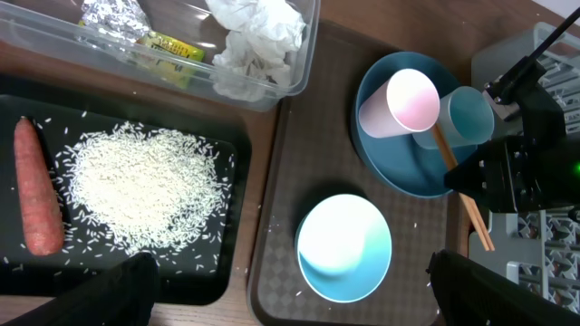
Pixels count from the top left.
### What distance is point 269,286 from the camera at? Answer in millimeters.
The depth is 344 mm.

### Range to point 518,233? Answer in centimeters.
Roughly 39.2 cm from the viewpoint.

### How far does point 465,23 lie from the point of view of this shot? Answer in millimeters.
522 mm.

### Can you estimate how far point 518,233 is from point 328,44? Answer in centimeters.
About 36.7 cm, straight-line.

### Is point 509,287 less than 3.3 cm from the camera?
No.

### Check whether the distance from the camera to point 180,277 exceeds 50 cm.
No.

